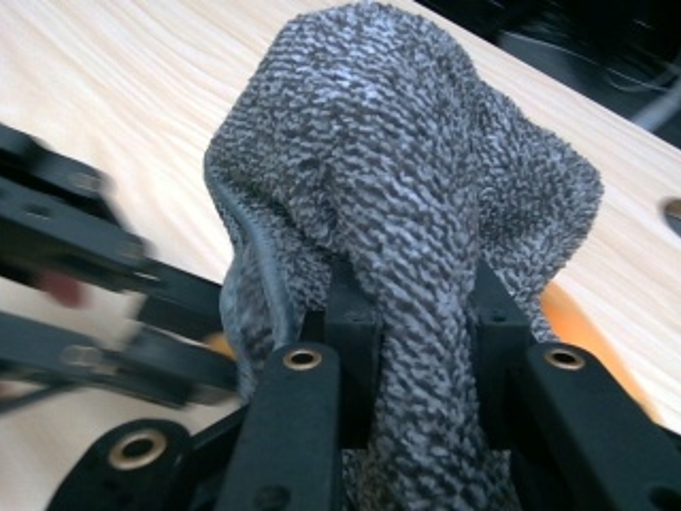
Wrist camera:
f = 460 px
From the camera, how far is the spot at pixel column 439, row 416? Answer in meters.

Looks like 0.071 m.

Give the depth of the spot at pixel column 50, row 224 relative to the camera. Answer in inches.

4.6 in or so.

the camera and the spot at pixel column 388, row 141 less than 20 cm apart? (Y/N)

Y

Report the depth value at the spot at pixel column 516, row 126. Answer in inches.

3.8 in or so.

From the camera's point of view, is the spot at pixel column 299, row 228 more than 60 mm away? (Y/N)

Y

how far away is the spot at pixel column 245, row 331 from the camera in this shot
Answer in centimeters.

Roughly 9.7 cm.

